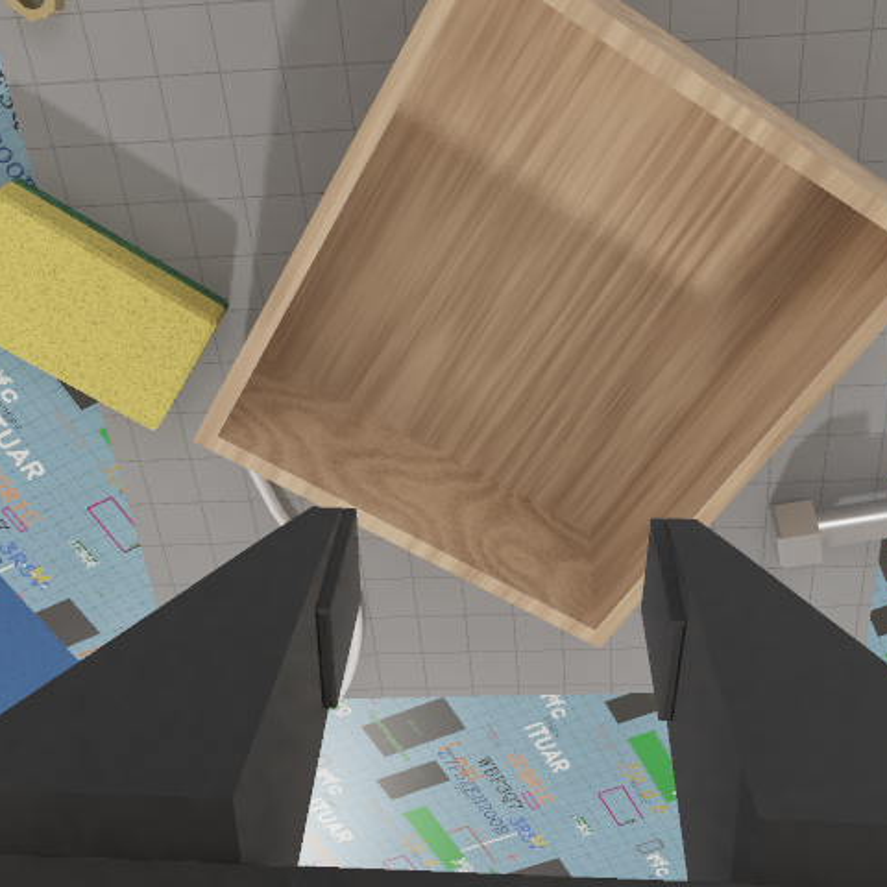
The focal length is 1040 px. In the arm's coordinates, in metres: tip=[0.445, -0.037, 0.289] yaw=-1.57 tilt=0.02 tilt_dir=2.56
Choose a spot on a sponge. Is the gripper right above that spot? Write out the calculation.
Sponge: at (82, 303)
Going straight down, the gripper lands at: (526, 101)
Gap right in the picture ≈ -0.194 m
Gap up in the picture ≈ -0.090 m
Picture right, in the arm's axes = (cos(yaw), sin(yaw)) = (cos(-1.57), sin(-1.57)) = (0.001, -1.000)
Picture up, in the arm's axes = (-sin(yaw), cos(yaw)) = (1.000, 0.001)
Move = gap right × picture right + gap up × picture up = -0.194 × (0.001, -1.000) + (-0.090) × (1.000, 0.001) = (-0.090, 0.194) m
Goal = tip + move = (0.445, -0.037) + (-0.090, 0.194) = (0.355, 0.157) m
Length of the move = √((-0.090)² + 0.194²) = 0.214 m
Lined up (within 0.02 m)? 0.214 ≥ 0.02, so no
